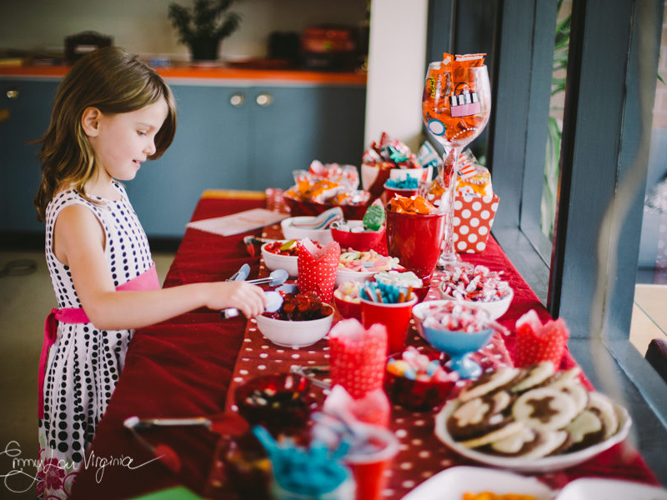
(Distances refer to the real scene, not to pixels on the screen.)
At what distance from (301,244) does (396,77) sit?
2.04 metres

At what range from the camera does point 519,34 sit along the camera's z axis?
203 cm

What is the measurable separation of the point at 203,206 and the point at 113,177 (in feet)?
2.64

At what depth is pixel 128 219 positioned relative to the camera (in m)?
1.34

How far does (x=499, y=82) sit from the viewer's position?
206 cm

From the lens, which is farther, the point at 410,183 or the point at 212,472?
the point at 410,183

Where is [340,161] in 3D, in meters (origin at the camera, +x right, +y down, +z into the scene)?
(0.04, -0.54, 3.83)

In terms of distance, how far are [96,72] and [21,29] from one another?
370 centimetres

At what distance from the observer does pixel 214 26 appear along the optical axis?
4022 mm

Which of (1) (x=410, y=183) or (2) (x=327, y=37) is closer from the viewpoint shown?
(1) (x=410, y=183)

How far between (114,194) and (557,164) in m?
1.57

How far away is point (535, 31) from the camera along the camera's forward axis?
207cm

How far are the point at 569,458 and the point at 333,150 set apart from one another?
3242 mm

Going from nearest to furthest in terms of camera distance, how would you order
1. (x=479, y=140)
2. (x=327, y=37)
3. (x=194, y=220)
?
1. (x=194, y=220)
2. (x=479, y=140)
3. (x=327, y=37)

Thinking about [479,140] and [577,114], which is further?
[479,140]

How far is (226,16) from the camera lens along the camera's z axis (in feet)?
13.9

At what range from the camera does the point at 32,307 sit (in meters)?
3.04

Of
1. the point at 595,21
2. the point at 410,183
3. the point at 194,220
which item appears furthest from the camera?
the point at 194,220

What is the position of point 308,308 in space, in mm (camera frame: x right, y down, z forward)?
(-41, 95, 1024)

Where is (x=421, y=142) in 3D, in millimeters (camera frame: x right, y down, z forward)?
(417, -512, 3009)

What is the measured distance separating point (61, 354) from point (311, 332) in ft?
1.98

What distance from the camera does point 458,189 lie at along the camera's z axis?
154cm

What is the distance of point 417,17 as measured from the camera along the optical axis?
9.54 ft
